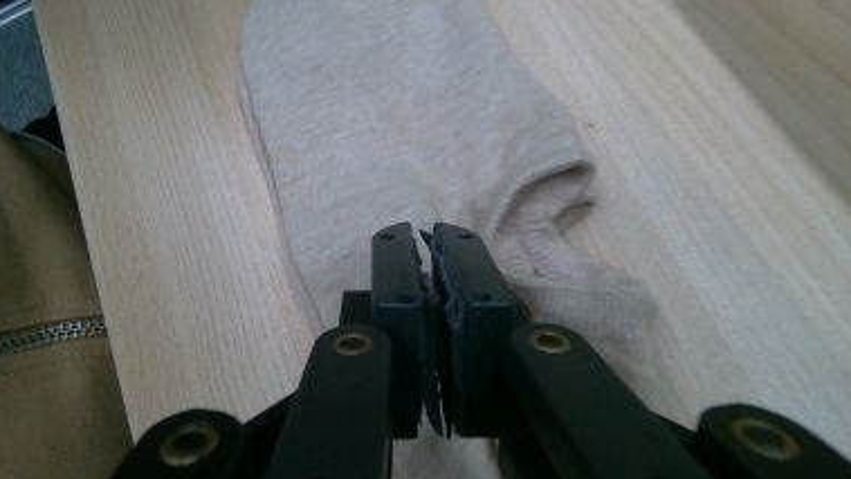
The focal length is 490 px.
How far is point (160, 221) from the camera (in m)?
0.158
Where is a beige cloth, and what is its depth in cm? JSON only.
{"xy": [16, 421], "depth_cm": 15.2}
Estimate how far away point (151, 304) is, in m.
0.150
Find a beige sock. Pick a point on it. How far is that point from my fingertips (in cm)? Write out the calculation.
Where the fingertips would meet: at (419, 266), depth ≈ 11.2 cm
Beige sock: at (412, 131), depth ≈ 14.9 cm
Ahead = object depth − fingertip depth = 14.9 − 11.2 = 3.7 cm
Right of the fingertips ≈ 0.1 cm
Down from the fingertips ≈ -3.9 cm
Total distance = √(ahead² + right² + down²) = √(3.7² + 0.1² + (-3.9)²) = 5.4 cm
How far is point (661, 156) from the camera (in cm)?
13.4
